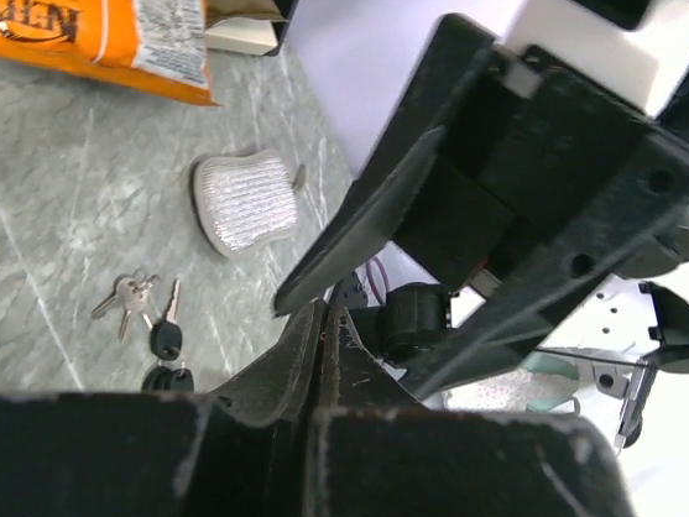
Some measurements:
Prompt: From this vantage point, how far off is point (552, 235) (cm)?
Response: 16.0

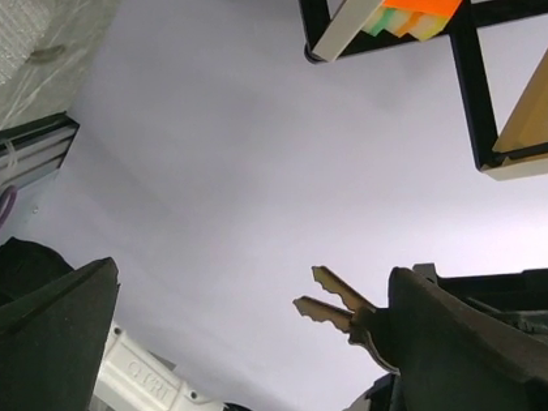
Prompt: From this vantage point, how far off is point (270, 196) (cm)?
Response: 70.9

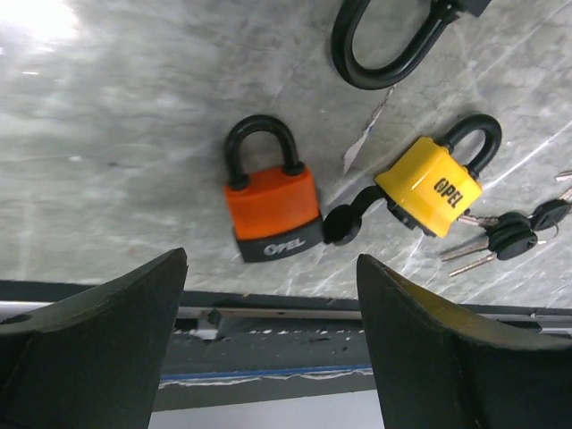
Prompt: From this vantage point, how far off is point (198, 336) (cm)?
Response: 25.0

